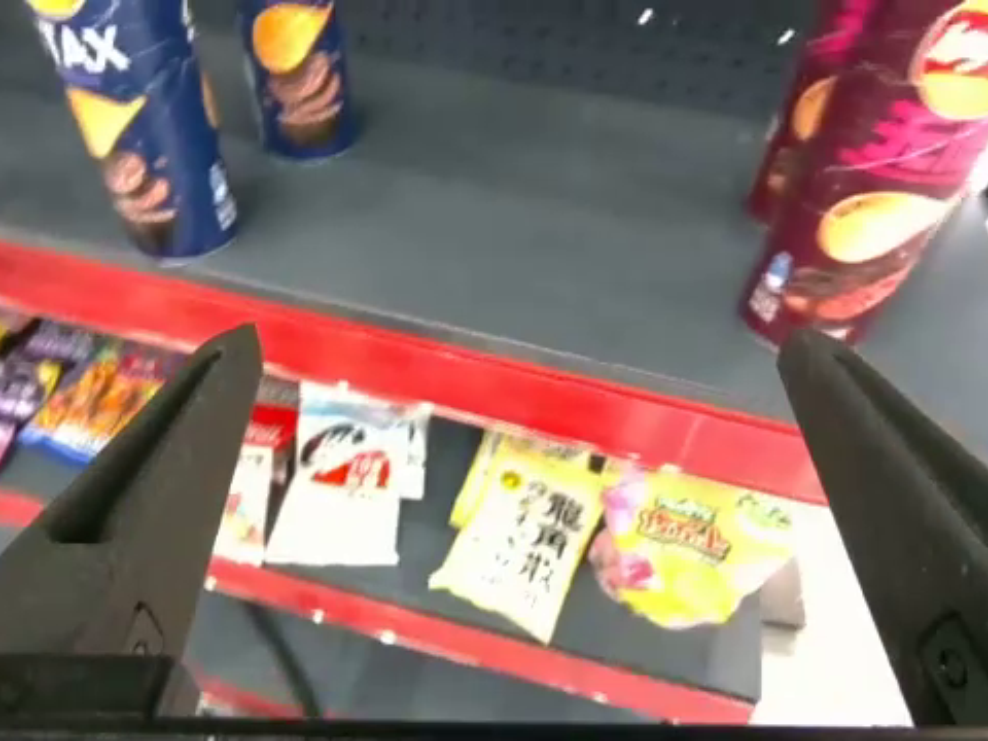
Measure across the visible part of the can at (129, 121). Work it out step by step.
True size ≈ 6.3 cm
Endpoints: (84, 140), (208, 90)
Apparent size = √((208 − 84)² + (140 − 90)²) = 134 px
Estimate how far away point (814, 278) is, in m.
0.319
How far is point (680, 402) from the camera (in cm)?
33.9
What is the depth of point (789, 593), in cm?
122.5
